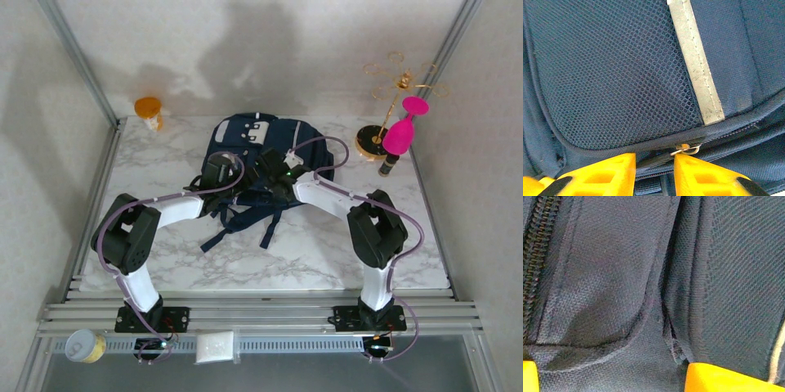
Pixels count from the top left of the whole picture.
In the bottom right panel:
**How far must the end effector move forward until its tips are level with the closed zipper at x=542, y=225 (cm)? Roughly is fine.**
Around 2 centimeters.

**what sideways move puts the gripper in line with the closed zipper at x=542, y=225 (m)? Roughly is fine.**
Left: 0.02 meters.

